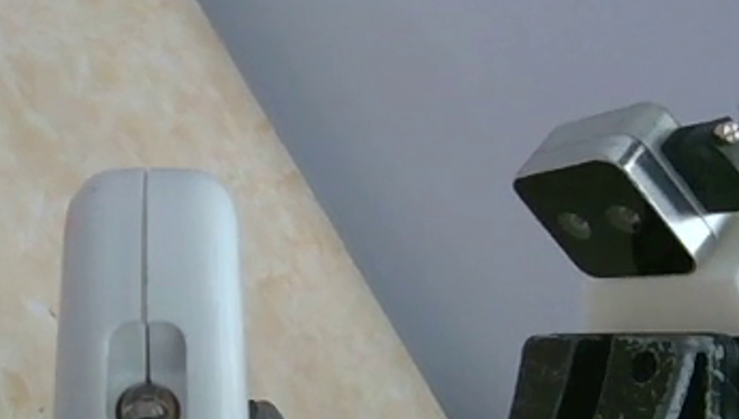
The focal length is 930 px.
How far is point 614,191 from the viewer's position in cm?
25.3

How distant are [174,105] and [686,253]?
1.648 feet

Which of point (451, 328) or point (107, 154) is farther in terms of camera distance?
point (451, 328)

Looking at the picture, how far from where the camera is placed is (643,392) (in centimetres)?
22.8

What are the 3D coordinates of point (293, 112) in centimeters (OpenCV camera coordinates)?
(-7.3, -9.0, 87.3)

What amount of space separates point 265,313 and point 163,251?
1.895 feet

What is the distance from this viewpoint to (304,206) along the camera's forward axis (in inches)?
31.45

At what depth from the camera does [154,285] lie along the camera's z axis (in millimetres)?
84

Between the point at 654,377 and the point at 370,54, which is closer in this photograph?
the point at 654,377

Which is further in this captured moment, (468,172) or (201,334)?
(468,172)

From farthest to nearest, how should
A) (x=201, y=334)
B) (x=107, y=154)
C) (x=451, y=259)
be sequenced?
(x=451, y=259) → (x=107, y=154) → (x=201, y=334)

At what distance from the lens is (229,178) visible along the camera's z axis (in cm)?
70.9

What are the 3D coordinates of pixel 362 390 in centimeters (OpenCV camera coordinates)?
(-0.7, 14.0, 72.1)

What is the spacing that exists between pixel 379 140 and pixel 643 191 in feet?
2.006

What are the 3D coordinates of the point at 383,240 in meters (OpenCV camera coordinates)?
(0.009, 0.029, 0.872)

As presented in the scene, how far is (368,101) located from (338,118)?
0.032m

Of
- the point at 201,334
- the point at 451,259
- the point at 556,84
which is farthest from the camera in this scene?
the point at 451,259

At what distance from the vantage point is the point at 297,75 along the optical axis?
2.836ft

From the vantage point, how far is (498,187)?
2.724 feet

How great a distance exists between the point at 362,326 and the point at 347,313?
2.1cm

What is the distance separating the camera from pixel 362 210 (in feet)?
2.861

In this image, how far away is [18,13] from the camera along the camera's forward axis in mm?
582
